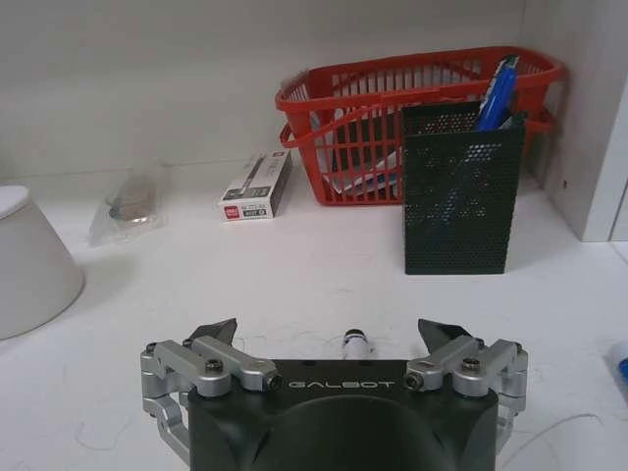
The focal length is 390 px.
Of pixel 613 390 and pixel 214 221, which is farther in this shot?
pixel 214 221

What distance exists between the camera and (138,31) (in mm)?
500

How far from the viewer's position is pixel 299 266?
328 mm

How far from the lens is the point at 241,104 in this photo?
529 millimetres

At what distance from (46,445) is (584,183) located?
402 mm

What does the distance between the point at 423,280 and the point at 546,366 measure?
99 mm

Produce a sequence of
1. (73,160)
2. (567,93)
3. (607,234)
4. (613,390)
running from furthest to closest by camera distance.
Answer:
(73,160) → (567,93) → (607,234) → (613,390)

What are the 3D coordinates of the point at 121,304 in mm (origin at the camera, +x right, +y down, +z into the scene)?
(-156, 55, 318)

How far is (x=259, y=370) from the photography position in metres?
0.12

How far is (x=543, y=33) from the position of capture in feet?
1.20

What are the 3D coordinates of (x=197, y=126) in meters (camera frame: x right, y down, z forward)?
(-0.162, -0.164, 0.558)

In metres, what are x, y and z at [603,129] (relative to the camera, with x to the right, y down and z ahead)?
(0.205, -0.076, 0.264)

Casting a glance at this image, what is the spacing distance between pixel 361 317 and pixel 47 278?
251mm

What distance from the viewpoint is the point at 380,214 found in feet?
1.25

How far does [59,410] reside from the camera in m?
0.23

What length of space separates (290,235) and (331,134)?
0.333 ft

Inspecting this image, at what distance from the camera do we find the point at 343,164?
14.66 inches

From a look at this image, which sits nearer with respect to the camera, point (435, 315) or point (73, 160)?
point (435, 315)

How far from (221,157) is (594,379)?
51.2cm

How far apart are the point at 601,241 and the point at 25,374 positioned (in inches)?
17.19

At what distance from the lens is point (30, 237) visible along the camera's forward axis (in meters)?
0.29

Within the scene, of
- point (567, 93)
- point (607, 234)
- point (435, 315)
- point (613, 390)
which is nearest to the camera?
point (613, 390)

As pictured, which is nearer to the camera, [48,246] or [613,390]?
[613,390]
